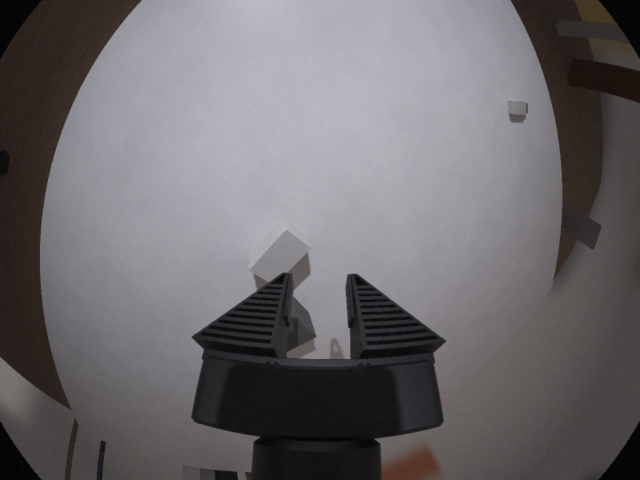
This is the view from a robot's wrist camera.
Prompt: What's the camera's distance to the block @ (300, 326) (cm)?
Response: 18.7 centimetres

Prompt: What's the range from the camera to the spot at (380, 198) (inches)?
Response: 7.4 inches

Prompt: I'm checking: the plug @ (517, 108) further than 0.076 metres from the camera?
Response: Yes

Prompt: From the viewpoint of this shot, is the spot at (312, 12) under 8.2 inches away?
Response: Yes

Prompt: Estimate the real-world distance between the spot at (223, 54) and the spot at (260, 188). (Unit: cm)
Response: 10.2 centimetres

